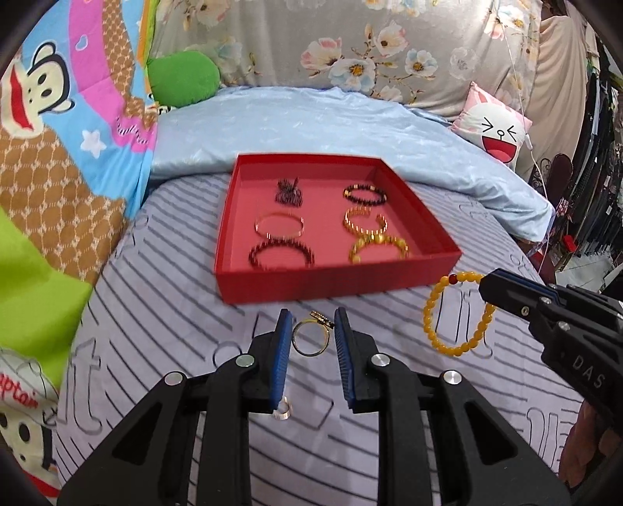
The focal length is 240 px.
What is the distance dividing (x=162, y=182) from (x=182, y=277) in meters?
0.245

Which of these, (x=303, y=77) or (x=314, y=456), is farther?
(x=303, y=77)

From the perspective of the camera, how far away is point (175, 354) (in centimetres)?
16.6

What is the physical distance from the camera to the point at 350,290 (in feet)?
0.725

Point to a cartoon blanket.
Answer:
[58, 164]

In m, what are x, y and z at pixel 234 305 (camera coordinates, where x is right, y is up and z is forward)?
(-0.071, -0.049, 0.210)

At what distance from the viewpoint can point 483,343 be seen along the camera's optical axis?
0.195 m

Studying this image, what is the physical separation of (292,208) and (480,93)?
1.204 m

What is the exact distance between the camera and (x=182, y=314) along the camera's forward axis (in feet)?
0.638

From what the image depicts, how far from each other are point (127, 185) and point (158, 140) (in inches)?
6.98

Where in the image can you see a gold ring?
[312,338]

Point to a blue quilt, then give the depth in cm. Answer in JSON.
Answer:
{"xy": [304, 121], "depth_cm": 54.8}

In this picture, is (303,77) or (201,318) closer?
(201,318)

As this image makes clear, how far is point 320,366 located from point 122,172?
1.392 ft

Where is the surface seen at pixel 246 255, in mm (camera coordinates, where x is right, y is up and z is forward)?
(-71, -3, 254)

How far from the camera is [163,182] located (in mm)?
361

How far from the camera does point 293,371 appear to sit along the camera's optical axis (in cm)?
17.3

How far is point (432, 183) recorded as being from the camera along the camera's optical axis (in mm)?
432

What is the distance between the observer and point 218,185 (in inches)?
13.94

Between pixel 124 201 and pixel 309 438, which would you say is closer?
pixel 309 438
